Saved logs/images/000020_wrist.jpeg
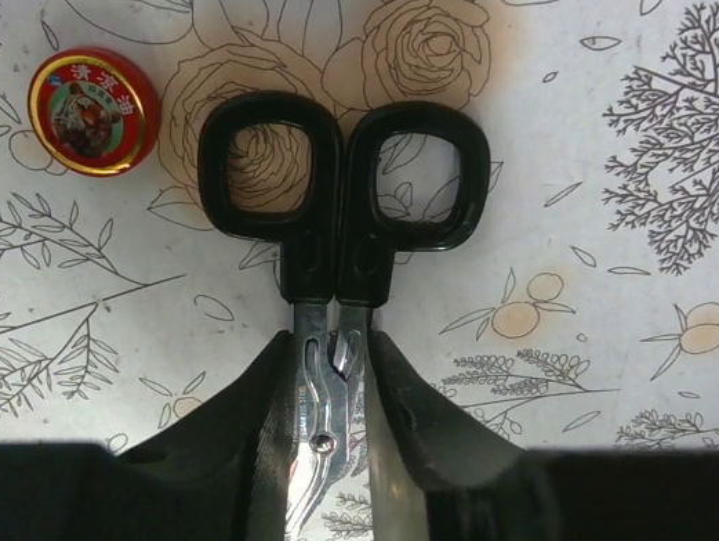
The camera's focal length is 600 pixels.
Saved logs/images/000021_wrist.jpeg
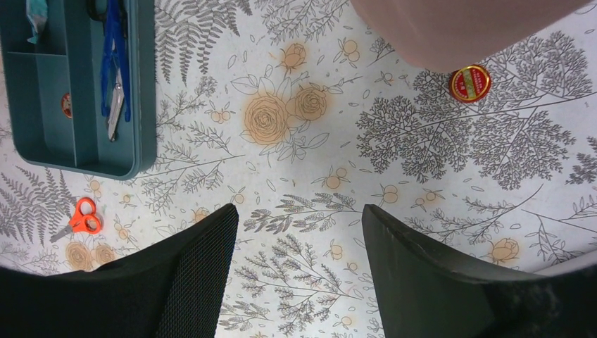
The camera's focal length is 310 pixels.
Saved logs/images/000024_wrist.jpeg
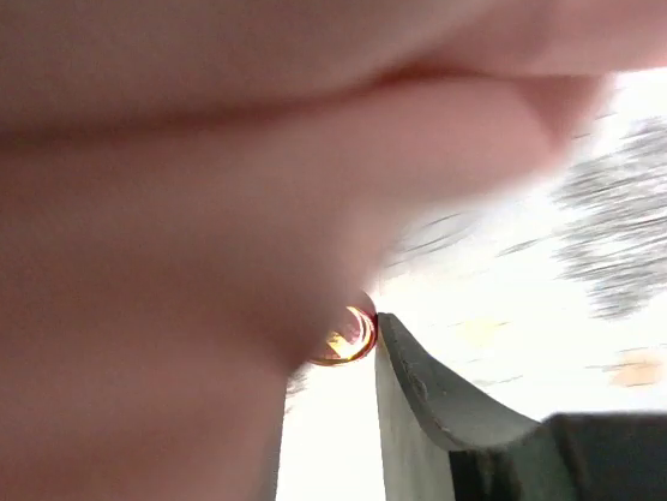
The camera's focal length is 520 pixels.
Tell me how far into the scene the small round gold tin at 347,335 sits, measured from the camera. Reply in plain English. Its depth is about 6.0 inches.
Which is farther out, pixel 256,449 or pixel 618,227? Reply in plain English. Pixel 618,227 sits farther back.
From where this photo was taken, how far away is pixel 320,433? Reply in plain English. It's 8.0 inches away.
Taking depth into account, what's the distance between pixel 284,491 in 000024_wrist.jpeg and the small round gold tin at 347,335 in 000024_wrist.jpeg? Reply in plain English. It comes to 4.6 inches.
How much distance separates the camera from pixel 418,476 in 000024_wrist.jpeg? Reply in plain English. It's roughly 2.5 inches from the lens.
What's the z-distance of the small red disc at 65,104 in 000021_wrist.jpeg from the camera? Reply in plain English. Roughly 12.1 inches from the viewpoint.
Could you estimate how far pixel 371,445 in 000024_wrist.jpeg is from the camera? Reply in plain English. Maybe 7.9 inches.
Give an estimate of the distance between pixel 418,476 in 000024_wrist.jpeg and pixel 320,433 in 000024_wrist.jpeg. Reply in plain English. I'd say 5.8 inches.
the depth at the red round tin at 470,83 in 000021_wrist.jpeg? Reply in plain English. About 8.2 inches.
